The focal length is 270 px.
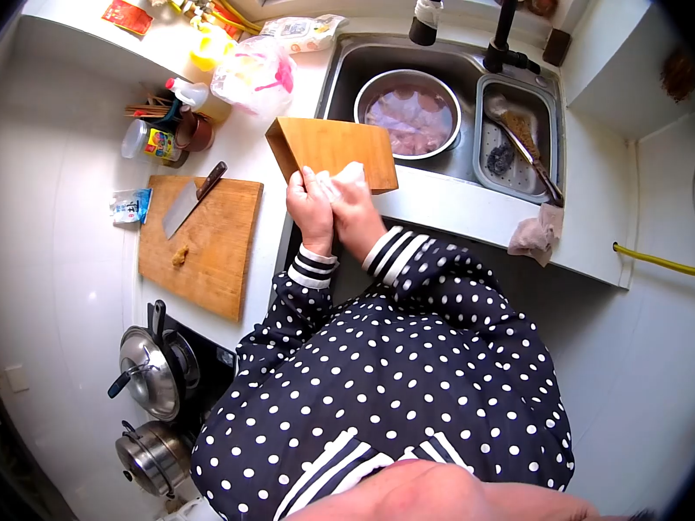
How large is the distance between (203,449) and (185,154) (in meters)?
0.82

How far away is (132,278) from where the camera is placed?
749 millimetres

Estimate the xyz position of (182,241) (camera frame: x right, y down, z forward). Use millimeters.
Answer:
(-469, -57, 656)

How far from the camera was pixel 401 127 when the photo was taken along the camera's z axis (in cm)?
70.3

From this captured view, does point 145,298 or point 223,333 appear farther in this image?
point 145,298

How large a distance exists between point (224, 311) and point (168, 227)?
0.32m

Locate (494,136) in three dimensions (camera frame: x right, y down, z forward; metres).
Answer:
(0.397, -0.333, 0.581)

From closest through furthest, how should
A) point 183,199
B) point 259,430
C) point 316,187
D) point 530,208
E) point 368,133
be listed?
point 259,430 < point 316,187 < point 368,133 < point 530,208 < point 183,199

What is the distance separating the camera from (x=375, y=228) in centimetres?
35.2

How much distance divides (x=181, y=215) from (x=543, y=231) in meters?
0.90

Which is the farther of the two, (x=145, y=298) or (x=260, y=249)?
(x=145, y=298)

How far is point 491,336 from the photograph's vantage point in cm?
29.0

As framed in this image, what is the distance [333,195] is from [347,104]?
16.78 inches

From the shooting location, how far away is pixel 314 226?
0.35 meters

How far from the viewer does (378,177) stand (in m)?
0.44

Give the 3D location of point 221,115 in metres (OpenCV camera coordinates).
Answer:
(-0.351, -0.417, 0.616)

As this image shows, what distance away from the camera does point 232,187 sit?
597 millimetres

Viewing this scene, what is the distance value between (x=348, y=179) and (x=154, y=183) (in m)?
0.74

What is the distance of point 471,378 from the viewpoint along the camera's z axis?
22.5 cm

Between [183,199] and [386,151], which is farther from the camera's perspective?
[183,199]

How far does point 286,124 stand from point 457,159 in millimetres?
578

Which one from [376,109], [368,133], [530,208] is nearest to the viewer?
[368,133]

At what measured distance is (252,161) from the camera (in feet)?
2.06
